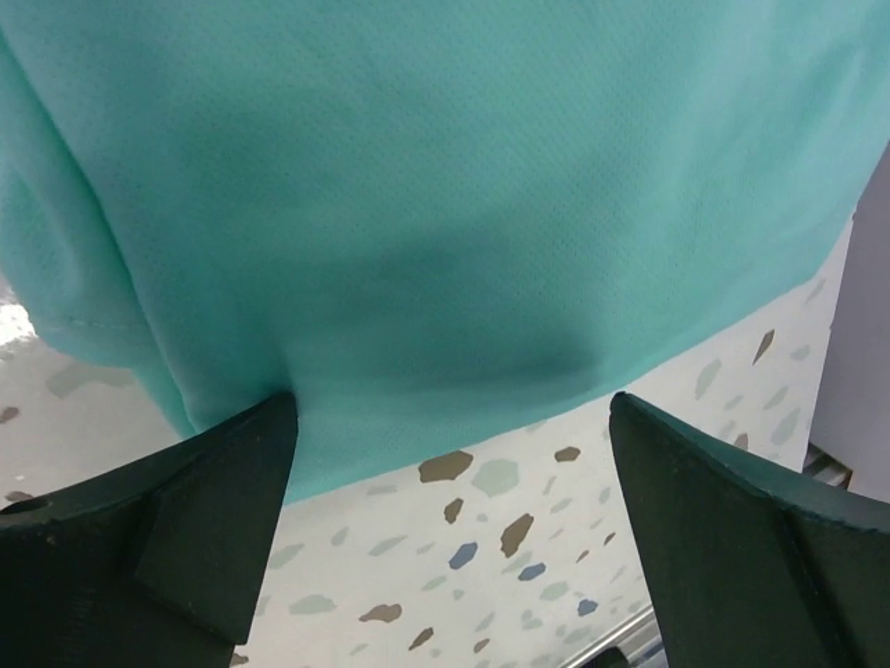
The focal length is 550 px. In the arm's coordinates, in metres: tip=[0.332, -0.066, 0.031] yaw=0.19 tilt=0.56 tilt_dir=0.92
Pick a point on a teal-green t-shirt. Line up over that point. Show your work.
Teal-green t-shirt: at (445, 209)
Spot straight below the gripper: (432, 384)
Offset right in the image ≈ 0.004 m
Offset up in the image ≈ 0.052 m
Image right, in the arm's axes = (cos(yaw), sin(yaw)) = (cos(0.19), sin(0.19)) = (0.982, 0.189)
Image up, in the arm's axes = (-sin(yaw), cos(yaw)) = (-0.189, 0.982)
Move = offset right × image right + offset up × image up = 0.004 × (0.982, 0.189) + 0.052 × (-0.189, 0.982) = (-0.006, 0.052) m
New position = tip + move = (0.332, -0.066) + (-0.006, 0.052) = (0.326, -0.014) m
Length of the move = √((-0.006)² + 0.052²) = 0.052 m
Lined up already (within 0.02 m)? 0.052 ≥ 0.02, so no
